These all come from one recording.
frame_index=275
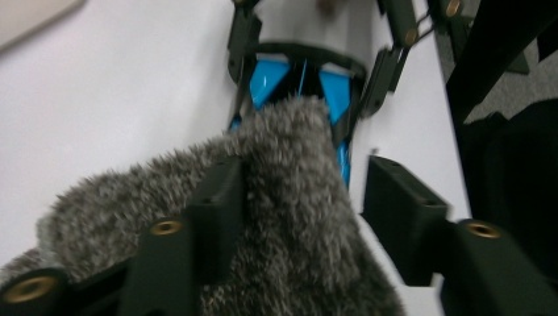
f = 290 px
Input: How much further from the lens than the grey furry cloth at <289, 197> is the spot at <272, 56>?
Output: 3 in
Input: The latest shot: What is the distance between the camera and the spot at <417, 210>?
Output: 3 in
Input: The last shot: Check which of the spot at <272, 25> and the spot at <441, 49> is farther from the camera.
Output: the spot at <441, 49>
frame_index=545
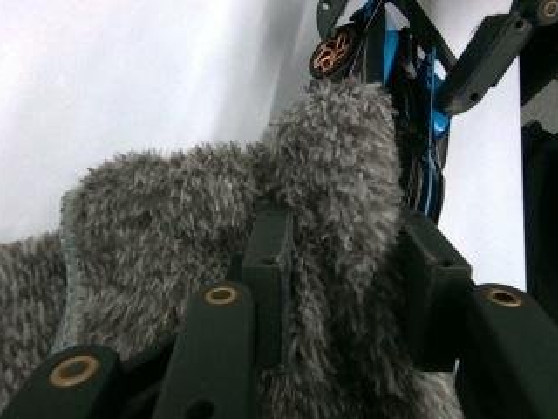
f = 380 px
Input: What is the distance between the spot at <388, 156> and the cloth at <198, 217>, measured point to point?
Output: 2 in
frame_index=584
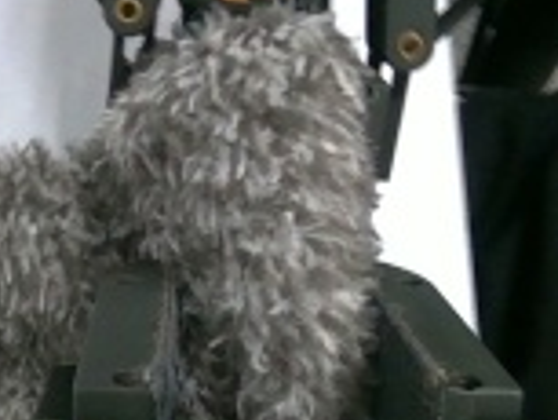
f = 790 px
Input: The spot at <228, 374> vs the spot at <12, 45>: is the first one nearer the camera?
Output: yes
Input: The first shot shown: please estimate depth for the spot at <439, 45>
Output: 45 in
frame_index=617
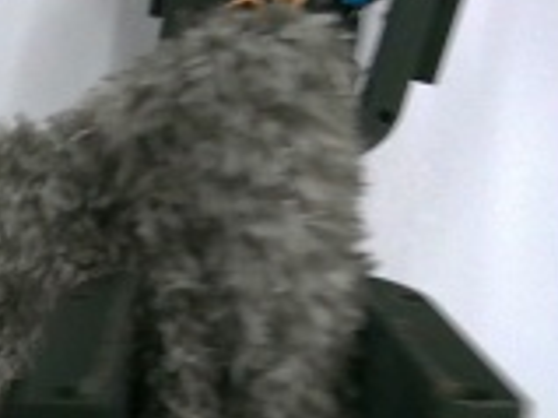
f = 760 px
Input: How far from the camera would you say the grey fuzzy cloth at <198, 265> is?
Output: 4 in
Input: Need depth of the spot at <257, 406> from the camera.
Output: 4 in
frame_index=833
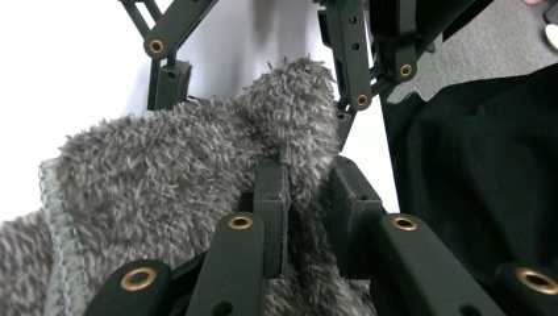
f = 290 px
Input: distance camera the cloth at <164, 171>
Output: 4 in
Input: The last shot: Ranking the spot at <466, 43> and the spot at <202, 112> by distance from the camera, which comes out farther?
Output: the spot at <466, 43>
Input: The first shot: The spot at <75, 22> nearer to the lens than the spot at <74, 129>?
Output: no
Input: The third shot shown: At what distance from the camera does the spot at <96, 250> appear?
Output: 4 in
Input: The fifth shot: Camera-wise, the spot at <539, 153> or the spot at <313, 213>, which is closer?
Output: the spot at <313, 213>
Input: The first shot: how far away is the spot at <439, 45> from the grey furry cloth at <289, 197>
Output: 53 in
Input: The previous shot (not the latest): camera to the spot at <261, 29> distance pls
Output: 4 in
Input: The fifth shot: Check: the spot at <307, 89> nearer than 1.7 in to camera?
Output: no
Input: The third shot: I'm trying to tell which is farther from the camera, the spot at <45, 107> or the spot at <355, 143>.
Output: the spot at <45, 107>
